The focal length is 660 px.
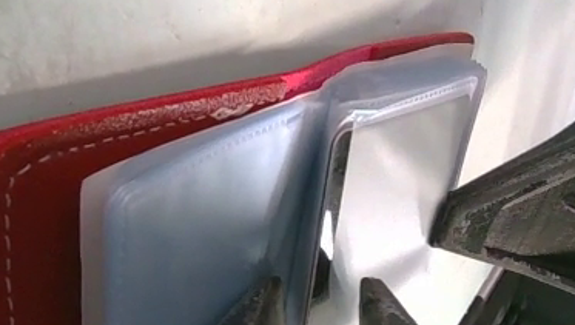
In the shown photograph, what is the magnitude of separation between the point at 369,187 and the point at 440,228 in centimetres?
3.9

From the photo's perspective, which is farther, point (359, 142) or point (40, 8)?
point (359, 142)

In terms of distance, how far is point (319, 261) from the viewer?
14.1 centimetres

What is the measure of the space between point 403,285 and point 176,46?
4.20 inches

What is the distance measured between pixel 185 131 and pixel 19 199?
0.030m

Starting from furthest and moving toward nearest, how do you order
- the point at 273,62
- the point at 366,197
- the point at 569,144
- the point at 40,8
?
1. the point at 569,144
2. the point at 366,197
3. the point at 273,62
4. the point at 40,8

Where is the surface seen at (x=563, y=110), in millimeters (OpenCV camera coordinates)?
(178, -34, 421)

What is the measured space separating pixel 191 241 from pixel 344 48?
0.062 m

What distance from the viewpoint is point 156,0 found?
0.096 m

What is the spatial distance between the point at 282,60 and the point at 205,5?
2.7 centimetres

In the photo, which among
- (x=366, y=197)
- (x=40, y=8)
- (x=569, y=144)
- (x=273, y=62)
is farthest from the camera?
(x=569, y=144)

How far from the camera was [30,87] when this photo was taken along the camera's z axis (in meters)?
0.083

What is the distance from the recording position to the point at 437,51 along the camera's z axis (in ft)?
0.579

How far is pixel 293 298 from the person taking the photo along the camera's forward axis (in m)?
0.143

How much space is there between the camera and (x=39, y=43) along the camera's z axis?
0.083 m

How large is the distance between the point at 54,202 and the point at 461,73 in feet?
0.363

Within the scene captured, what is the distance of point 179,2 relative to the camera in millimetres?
100

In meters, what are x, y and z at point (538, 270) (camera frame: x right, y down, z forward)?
(0.071, 0.030, 0.181)

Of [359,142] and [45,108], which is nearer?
[45,108]

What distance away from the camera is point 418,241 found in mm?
178

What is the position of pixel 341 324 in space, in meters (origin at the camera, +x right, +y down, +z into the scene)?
(0.014, 0.041, 0.163)

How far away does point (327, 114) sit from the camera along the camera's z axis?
13.2 cm

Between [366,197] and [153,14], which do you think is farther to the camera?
[366,197]
